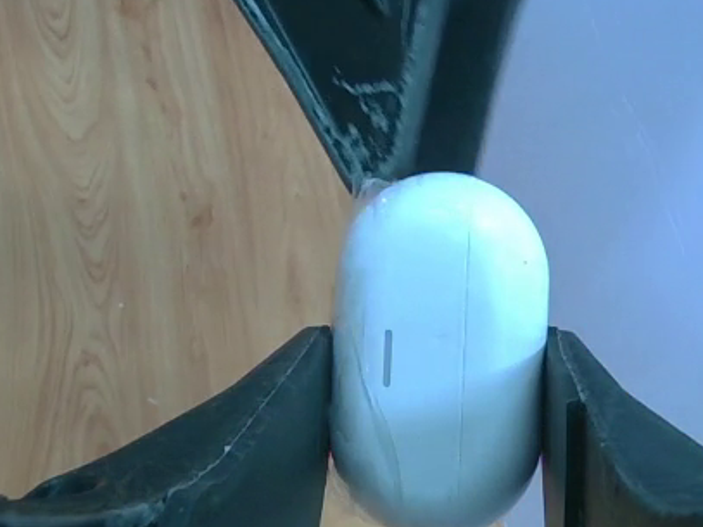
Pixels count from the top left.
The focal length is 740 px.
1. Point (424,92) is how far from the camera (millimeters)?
That's 146 mm.
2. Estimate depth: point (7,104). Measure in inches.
That's 20 in.
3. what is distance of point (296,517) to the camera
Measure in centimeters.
12 cm from the camera.
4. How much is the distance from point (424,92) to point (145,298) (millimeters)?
Around 394 mm.
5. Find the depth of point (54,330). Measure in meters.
Estimated at 0.46 m.
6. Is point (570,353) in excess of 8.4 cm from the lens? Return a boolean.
true
